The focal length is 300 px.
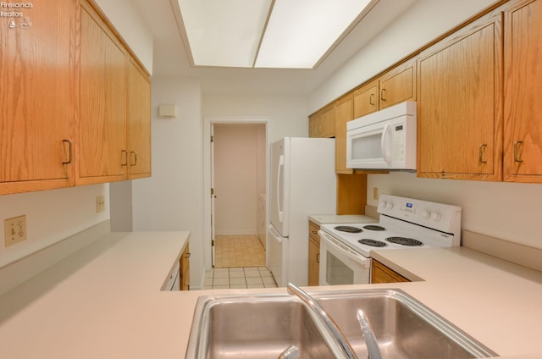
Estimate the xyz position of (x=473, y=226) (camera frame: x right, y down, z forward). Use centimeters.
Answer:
(119, 28, 178)

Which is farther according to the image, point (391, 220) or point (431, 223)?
point (391, 220)

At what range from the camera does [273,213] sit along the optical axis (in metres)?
3.54

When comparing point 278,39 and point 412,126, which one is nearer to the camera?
point 412,126

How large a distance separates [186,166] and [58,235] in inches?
73.4

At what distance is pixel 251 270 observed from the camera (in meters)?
4.04

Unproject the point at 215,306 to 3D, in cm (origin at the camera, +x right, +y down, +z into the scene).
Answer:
(-20, 45, 109)

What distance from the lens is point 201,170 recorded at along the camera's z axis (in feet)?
11.5

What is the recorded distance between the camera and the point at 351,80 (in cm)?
270

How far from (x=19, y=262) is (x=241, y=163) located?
4943mm

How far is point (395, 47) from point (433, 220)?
1.18 m

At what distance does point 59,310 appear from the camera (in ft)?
3.42

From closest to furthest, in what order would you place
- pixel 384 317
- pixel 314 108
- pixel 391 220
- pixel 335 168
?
pixel 384 317 → pixel 391 220 → pixel 335 168 → pixel 314 108

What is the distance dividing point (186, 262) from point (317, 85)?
95.7 inches

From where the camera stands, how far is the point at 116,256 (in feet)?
5.54

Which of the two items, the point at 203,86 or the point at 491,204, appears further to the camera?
the point at 203,86

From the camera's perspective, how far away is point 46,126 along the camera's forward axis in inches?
37.3

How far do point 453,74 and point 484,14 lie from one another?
0.92 ft

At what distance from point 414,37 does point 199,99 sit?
220 centimetres

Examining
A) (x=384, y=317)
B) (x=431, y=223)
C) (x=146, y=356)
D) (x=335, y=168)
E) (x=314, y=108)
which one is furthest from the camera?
(x=314, y=108)

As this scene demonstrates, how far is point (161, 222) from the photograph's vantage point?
10.8ft

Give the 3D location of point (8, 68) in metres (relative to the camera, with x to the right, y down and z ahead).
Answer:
(-0.68, -0.29, 0.79)

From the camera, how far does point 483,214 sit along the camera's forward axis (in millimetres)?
1724
